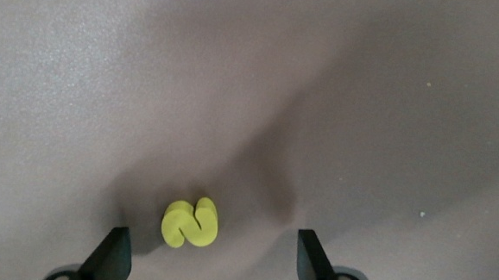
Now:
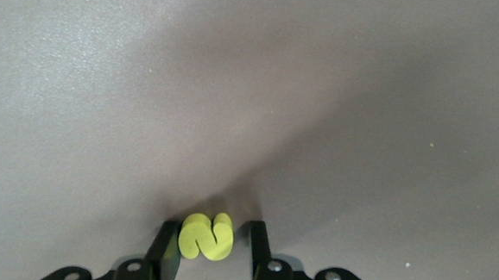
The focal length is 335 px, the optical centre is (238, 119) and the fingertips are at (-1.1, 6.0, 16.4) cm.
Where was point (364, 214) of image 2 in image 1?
[369, 169]
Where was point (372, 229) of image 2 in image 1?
[379, 183]
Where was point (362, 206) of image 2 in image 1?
[365, 161]
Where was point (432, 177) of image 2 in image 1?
[435, 119]
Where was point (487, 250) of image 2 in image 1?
out of view
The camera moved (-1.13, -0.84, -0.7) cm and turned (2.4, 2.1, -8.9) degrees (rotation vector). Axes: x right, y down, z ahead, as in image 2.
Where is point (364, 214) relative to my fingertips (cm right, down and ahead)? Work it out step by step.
Same point in image 1: (369, 169)
Lens distortion: small
Without the rotation = (369, 169) rotated by (-2.4, -2.1, 8.9) degrees = (346, 201)
Parallax in x = 346 - 364 = -18 px
Pixels from centre = 346 - 238 = 108 px
Depth = (focal length · move right - pixels from centre · move ahead) / parallax = (335 · (-1.13) - 108 · (-0.7)) / (-18) = (-378.55 - (-75.6)) / (-18) = -302.95 / (-18) = 16.8 cm
Right of the camera = (x - centre x) · depth / focal length = (364 - 238) · 16.8 / 335 = 6.3 cm
Down from the camera = (y - centre y) · depth / focal length = (214 - 119) · 16.8 / 335 = 4.8 cm
Offset = (right, down, depth) - fingertips = (6.3, 4.8, 16.8) - (-1.1, 6.0, 16.4) = (7.4, -1.2, 0.4) cm
Would the fingertips close on that exact spot? no
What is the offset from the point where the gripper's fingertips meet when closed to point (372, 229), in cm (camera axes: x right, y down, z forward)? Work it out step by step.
Same point in image 1: (379, 183)
Lens distortion: small
Without the rotation = (379, 183) rotated by (-2.4, -2.1, 8.9) degrees = (354, 217)
Parallax in x = 354 - 372 = -18 px
Pixels from centre = 354 - 238 = 116 px
Depth = (focal length · move right - pixels from centre · move ahead) / parallax = (335 · (-1.13) - 116 · (-0.7)) / (-18) = (-378.55 - (-81.2)) / (-18) = -297.35 / (-18) = 16.5 cm
Right of the camera = (x - centre x) · depth / focal length = (372 - 238) · 16.5 / 335 = 6.6 cm
Down from the camera = (y - centre y) · depth / focal length = (229 - 119) · 16.5 / 335 = 5.4 cm
Offset = (right, down, depth) - fingertips = (6.6, 5.4, 16.5) - (-1.1, 6.0, 16.4) = (7.7, -0.6, 0.1) cm
Would the fingertips close on that exact spot? no
